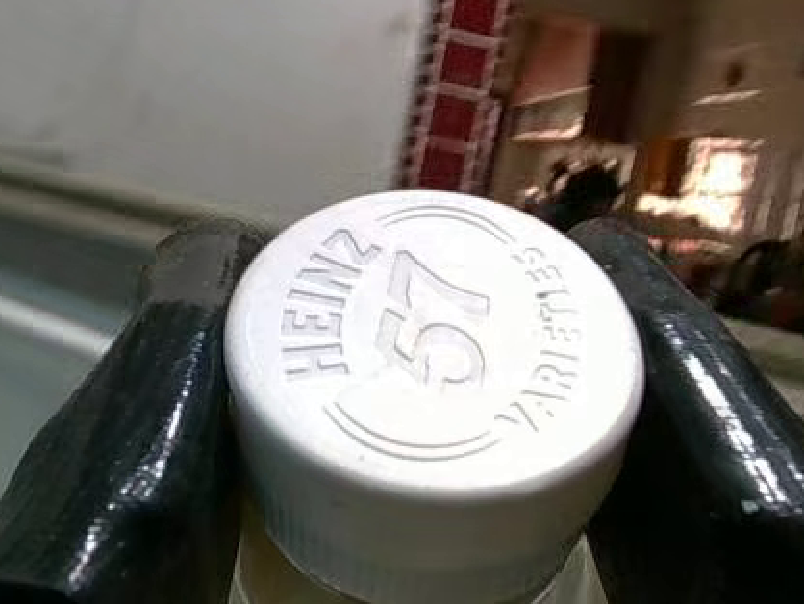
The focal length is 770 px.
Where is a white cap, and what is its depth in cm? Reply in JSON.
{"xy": [437, 370], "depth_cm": 6.4}
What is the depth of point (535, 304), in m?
0.070
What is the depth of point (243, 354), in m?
0.065
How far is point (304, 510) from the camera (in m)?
0.063
